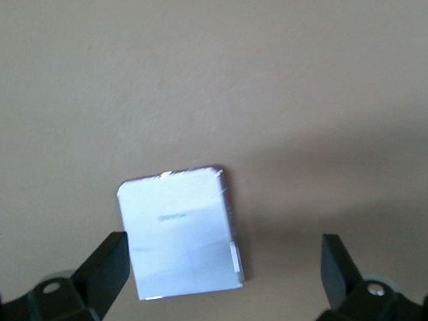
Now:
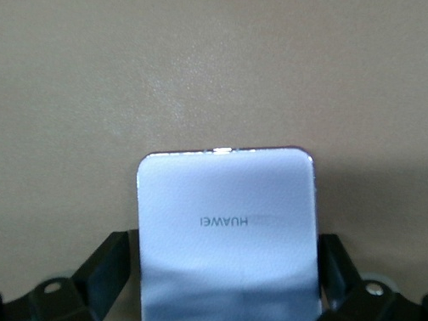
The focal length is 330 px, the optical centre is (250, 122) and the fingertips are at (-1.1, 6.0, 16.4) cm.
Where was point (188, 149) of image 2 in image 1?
[146, 176]
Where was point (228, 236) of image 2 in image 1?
[175, 225]
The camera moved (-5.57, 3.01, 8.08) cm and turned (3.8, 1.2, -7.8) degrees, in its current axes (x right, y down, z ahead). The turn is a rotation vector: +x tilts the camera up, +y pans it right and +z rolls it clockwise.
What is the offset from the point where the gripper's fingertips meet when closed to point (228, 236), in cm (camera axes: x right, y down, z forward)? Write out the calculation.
Same point in image 1: (175, 225)
Lens distortion: small
With the camera's turn undone = (175, 225) rotated by (-3.8, -1.2, 7.8) degrees = (151, 238)
Parallax in x = 151 - 228 = -77 px
Pixels from centre = 151 - 250 = -99 px
Depth = (focal length * move right - pixels from centre * move ahead) / parallax = (330 * (-5.57) - (-99) * 8.08) / (-77) = (-1838.1 - (-799.92)) / (-77) = -1038.18 / (-77) = 13.5 cm
Right of the camera = (x - centre x) * depth / focal length = (228 - 250) * 13.5 / 330 = -0.9 cm
Down from the camera = (y - centre y) * depth / focal length = (236 - 122) * 13.5 / 330 = 4.7 cm
Offset = (right, down, depth) - fingertips = (-0.9, 4.7, 13.5) - (-1.1, 6.0, 16.4) = (0.2, -1.3, -2.9) cm
Is that point where the fingertips would close? maybe
